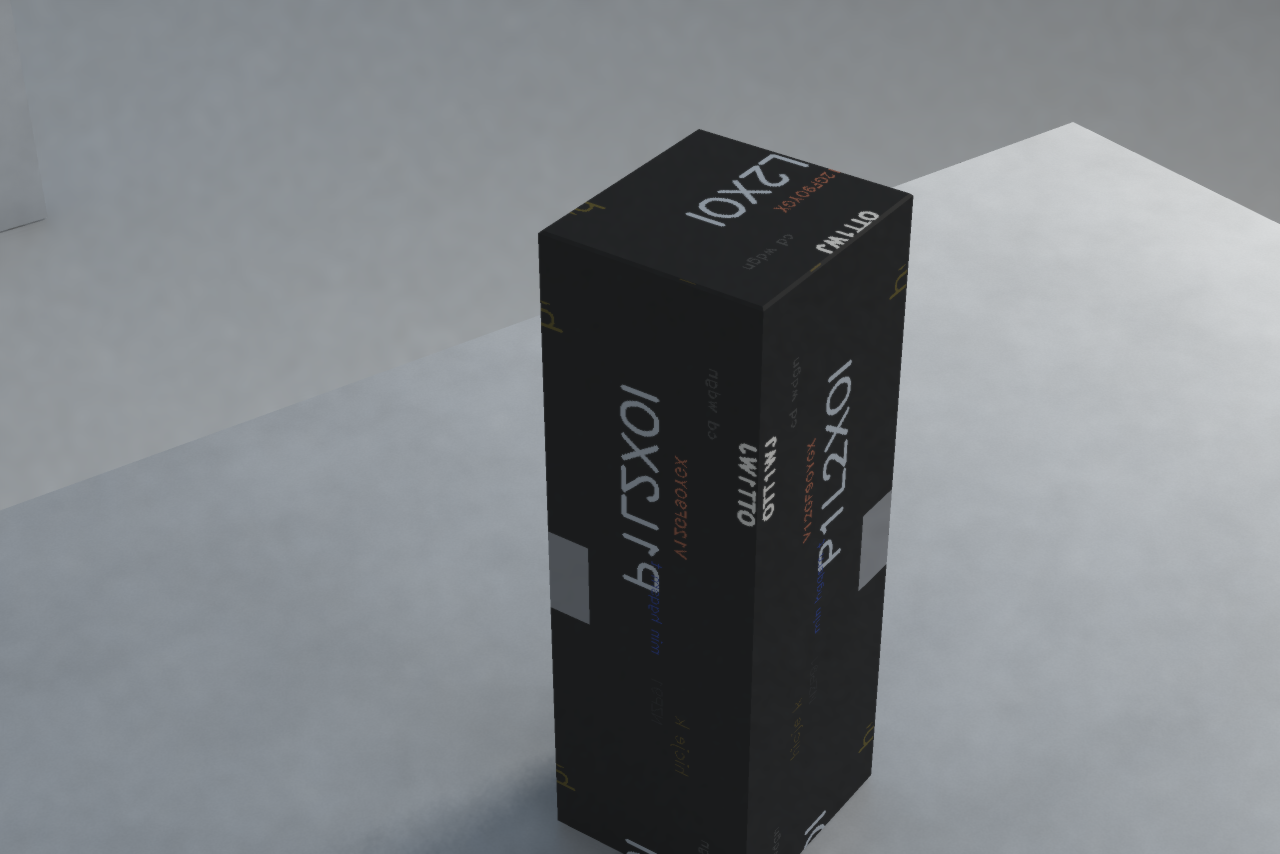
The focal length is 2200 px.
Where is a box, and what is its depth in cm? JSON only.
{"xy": [719, 494], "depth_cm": 56.8}
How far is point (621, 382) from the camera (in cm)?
57.0
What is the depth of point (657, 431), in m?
0.570
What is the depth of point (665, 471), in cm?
57.6
